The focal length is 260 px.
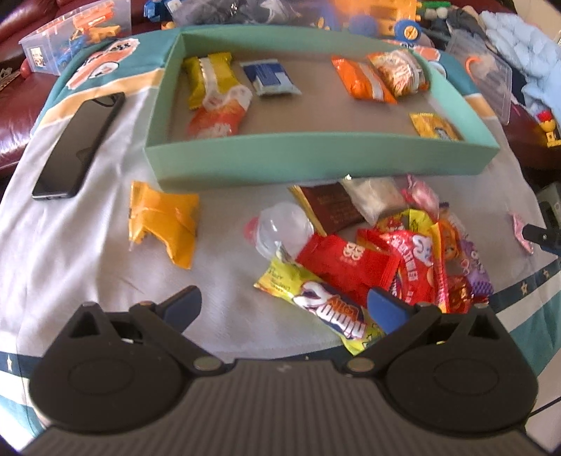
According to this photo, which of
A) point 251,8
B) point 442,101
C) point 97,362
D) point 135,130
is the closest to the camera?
point 97,362

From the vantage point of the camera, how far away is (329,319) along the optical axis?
0.15 meters

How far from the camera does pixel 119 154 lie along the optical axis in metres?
0.22

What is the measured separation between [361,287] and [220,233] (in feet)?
0.36

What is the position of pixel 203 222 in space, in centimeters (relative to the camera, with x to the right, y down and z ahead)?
(-6.3, -0.3, 19.9)

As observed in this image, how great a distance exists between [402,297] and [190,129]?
8.98 inches

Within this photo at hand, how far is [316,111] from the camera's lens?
0.28 m

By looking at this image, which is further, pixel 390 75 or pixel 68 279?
pixel 390 75

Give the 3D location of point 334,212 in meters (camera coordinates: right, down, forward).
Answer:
(0.039, -0.010, 0.199)

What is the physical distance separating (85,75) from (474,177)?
2.048 feet

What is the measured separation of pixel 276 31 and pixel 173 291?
1.123ft

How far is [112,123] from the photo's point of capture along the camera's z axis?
23.7cm

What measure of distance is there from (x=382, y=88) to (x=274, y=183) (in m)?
0.21

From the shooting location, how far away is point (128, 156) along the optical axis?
217 mm

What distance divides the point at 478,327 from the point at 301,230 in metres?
0.13

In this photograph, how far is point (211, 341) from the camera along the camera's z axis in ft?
0.52

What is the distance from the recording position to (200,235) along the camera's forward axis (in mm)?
194

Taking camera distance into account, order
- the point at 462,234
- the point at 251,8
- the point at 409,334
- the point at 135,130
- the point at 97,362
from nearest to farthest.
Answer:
the point at 97,362 → the point at 409,334 → the point at 462,234 → the point at 135,130 → the point at 251,8

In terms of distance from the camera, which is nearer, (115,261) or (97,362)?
(97,362)

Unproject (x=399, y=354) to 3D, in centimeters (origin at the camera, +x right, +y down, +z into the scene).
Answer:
(3.4, 3.7, 6.4)

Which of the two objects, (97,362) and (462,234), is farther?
(462,234)

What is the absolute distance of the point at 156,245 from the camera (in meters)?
0.18

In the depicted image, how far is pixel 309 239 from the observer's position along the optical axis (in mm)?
185
